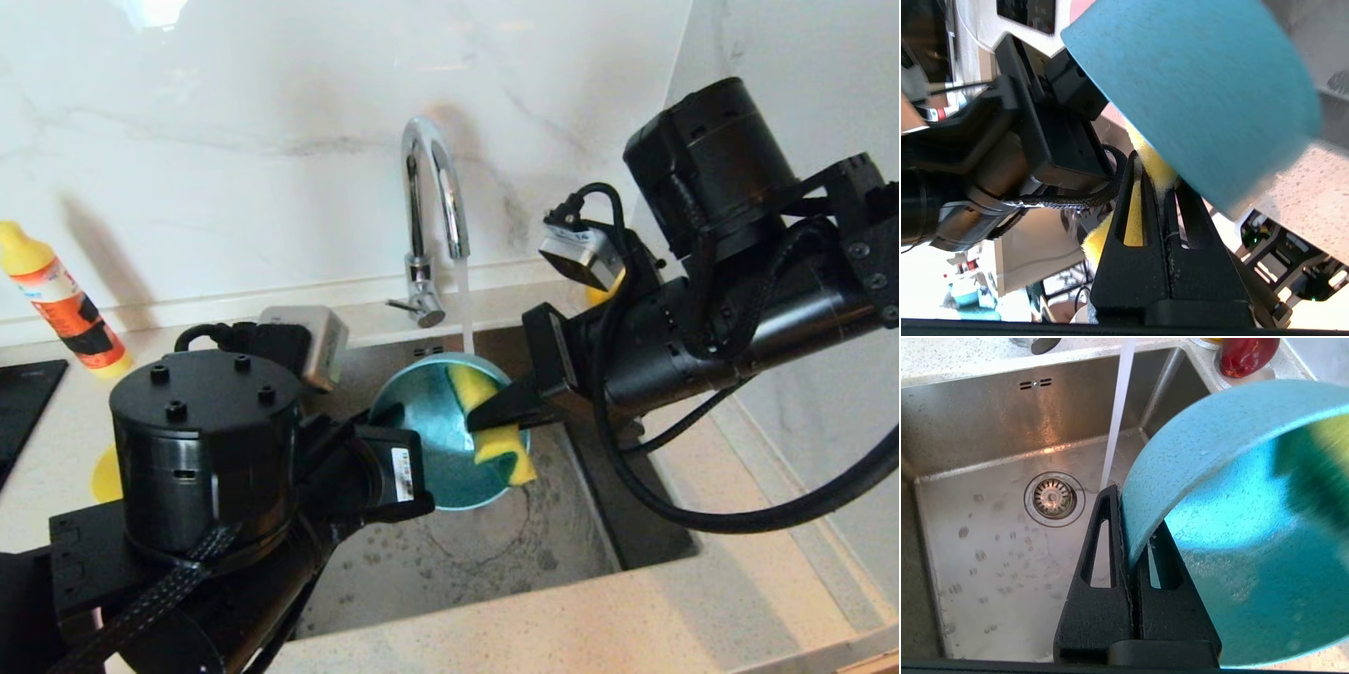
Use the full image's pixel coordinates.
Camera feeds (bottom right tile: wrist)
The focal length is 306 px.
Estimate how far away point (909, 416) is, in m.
0.432
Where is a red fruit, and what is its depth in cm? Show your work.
Position in the image: (1246, 354)
Opposite edges: (1219, 358), (1272, 358)
Size in the image = 1272 − 1219 = 53 px
True size ≈ 7.3 cm
Distance from the camera = focal length × true size / size in the image = 306 × 7.3 / 53 = 42.1 cm
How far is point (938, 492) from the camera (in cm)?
57.4
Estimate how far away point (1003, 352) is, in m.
0.443
